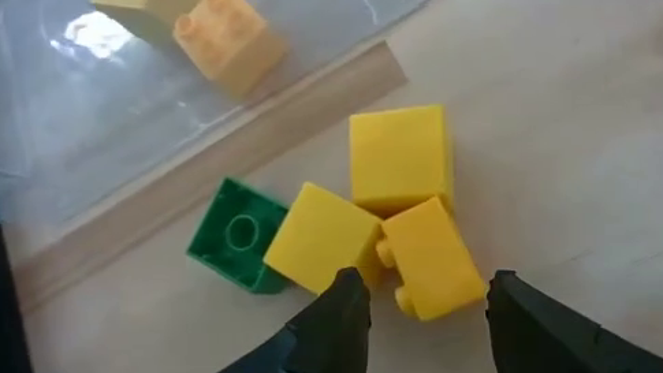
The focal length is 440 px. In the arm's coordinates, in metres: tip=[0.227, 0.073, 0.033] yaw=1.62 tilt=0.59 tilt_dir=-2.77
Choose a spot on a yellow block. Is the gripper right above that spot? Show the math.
Yellow block: at (399, 138)
Where the gripper would land: (438, 291)
Error right in the picture ≈ -0.011 m
Error up in the picture ≈ 0.048 m
Picture right, in the arm's axes = (cos(yaw), sin(yaw)) = (cos(1.62), sin(1.62)) = (-0.049, 0.999)
Picture up, in the arm's axes = (-sin(yaw), cos(yaw)) = (-0.999, -0.049)
Move = error right · picture right + error up · picture up = -0.011 · (-0.049, 0.999) + 0.048 · (-0.999, -0.049) = (-0.047, -0.013) m
Goal = tip + move = (0.227, 0.073) + (-0.047, -0.013) = (0.180, 0.060) m
Length of the move = √((-0.047)² + (-0.013)²) = 0.049 m
Lined up (within 0.02 m)? 0.049 ≥ 0.02, so no
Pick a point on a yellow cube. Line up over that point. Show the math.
Yellow cube: at (423, 249)
Where the gripper would land: (438, 291)
Error right in the picture ≈ -0.003 m
Error up in the picture ≈ 0.012 m
Picture right, in the arm's axes = (cos(yaw), sin(yaw)) = (cos(1.62), sin(1.62)) = (-0.049, 0.999)
Picture up, in the arm's axes = (-sin(yaw), cos(yaw)) = (-0.999, -0.049)
Move = error right · picture right + error up · picture up = -0.003 · (-0.049, 0.999) + 0.012 · (-0.999, -0.049) = (-0.012, -0.004) m
Goal = tip + move = (0.227, 0.073) + (-0.012, -0.004) = (0.215, 0.069) m
Length of the move = √((-0.012)² + (-0.004)²) = 0.013 m
Lined up before the move (within 0.02 m)? 0.013 < 0.02, so yes
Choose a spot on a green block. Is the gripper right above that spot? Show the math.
Green block: at (244, 216)
Where the gripper would land: (438, 291)
Error right in the picture ≈ -0.069 m
Error up in the picture ≈ 0.026 m
Picture right, in the arm's axes = (cos(yaw), sin(yaw)) = (cos(1.62), sin(1.62)) = (-0.049, 0.999)
Picture up, in the arm's axes = (-sin(yaw), cos(yaw)) = (-0.999, -0.049)
Move = error right · picture right + error up · picture up = -0.069 · (-0.049, 0.999) + 0.026 · (-0.999, -0.049) = (-0.023, -0.070) m
Goal = tip + move = (0.227, 0.073) + (-0.023, -0.070) = (0.204, 0.003) m
Length of the move = √((-0.023)² + (-0.070)²) = 0.074 m
Lined up (within 0.02 m)? 0.074 ≥ 0.02, so no
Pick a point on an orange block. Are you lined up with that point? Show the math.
Orange block: at (226, 37)
Where the gripper would land: (438, 291)
Error right in the picture ≈ -0.080 m
Error up in the picture ≈ 0.098 m
Picture right, in the arm's axes = (cos(yaw), sin(yaw)) = (cos(1.62), sin(1.62)) = (-0.049, 0.999)
Picture up, in the arm's axes = (-sin(yaw), cos(yaw)) = (-0.999, -0.049)
Move = error right · picture right + error up · picture up = -0.080 · (-0.049, 0.999) + 0.098 · (-0.999, -0.049) = (-0.094, -0.085) m
Goal = tip + move = (0.227, 0.073) + (-0.094, -0.085) = (0.133, -0.012) m
Length of the move = √((-0.094)² + (-0.085)²) = 0.127 m
Lined up (within 0.02 m)? 0.127 ≥ 0.02, so no
